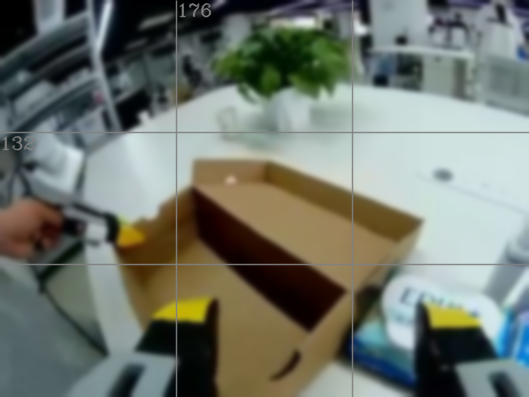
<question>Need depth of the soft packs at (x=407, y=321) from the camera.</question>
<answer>6.3 inches</answer>
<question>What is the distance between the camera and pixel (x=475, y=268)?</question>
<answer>8.9 inches</answer>
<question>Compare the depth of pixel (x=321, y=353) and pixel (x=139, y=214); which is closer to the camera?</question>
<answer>Pixel (x=321, y=353)</answer>
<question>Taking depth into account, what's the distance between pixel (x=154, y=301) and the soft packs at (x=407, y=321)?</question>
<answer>12.2 inches</answer>
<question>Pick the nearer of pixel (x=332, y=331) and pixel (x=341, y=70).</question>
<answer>Pixel (x=332, y=331)</answer>
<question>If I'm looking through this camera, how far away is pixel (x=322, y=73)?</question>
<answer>23.5 inches</answer>
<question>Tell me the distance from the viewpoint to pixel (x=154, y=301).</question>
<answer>12.4 inches</answer>
